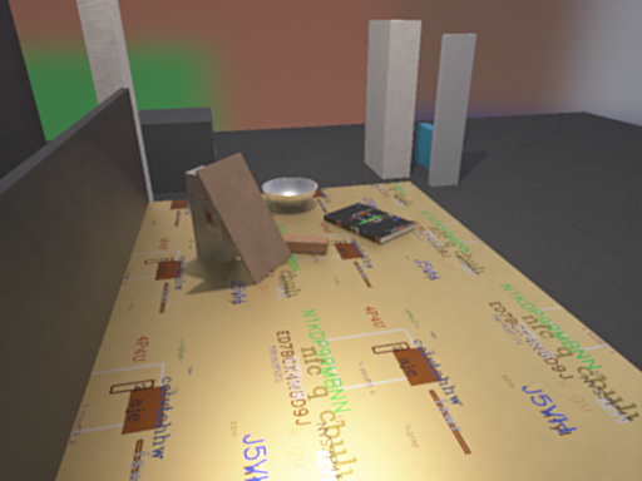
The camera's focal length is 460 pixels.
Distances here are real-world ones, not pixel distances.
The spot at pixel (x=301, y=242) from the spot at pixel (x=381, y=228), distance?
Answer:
Around 21.0 cm
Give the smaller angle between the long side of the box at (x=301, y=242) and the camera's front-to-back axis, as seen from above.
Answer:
Around 82 deg
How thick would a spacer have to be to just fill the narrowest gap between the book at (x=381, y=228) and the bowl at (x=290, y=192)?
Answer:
Around 8.6 cm
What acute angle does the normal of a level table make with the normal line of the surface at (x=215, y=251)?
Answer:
Around 90 deg
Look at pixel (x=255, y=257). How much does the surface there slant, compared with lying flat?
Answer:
Around 62 deg
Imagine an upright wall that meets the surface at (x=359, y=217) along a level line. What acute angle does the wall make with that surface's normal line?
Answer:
Around 0 deg
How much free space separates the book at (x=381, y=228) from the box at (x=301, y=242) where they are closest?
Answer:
Around 9.2 cm
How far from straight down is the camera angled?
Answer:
Around 64 deg
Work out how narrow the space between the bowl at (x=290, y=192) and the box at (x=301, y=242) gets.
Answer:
Around 18.7 cm
